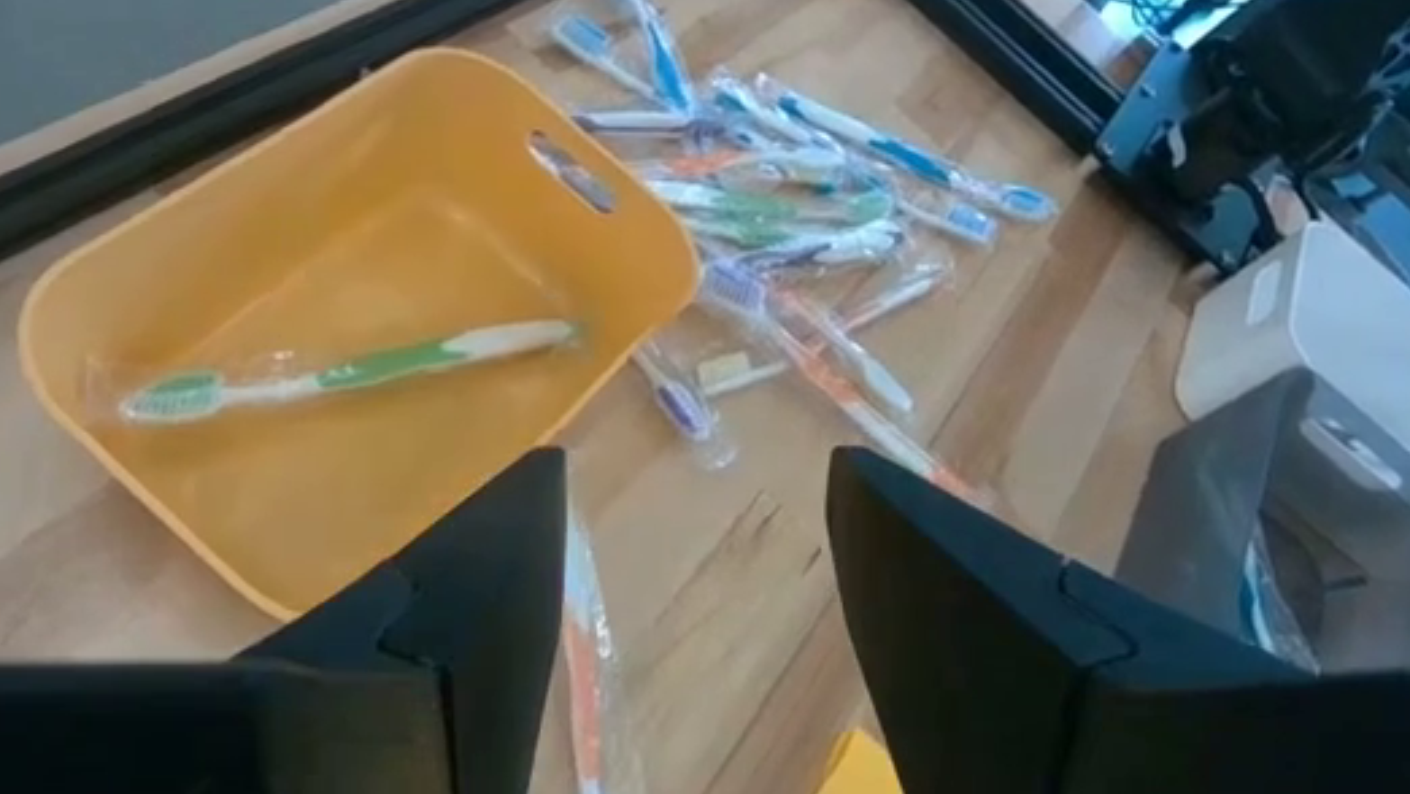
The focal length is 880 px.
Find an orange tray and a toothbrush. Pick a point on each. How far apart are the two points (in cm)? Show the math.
Orange tray: pixel (390, 230), depth ≈ 38.7 cm
Toothbrush: pixel (190, 395), depth ≈ 29.7 cm
Offset in the image plane ≈ 7.9 cm
Depth offset = 38.7 − 29.7 = 9.0 cm
Distance = √(offset in the image plane² + depth offset²) = √(7.9² + 9.0²) = 12.0 cm
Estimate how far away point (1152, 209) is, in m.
0.60
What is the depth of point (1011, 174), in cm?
58.1
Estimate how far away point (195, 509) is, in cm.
30.6
